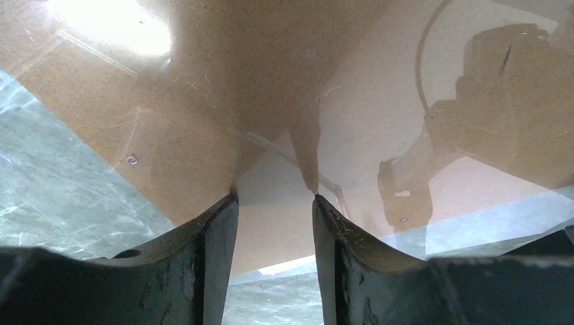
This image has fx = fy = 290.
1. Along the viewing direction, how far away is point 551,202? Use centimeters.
18.9
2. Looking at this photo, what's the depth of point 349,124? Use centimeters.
12.8
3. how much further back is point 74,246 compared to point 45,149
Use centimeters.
4.8
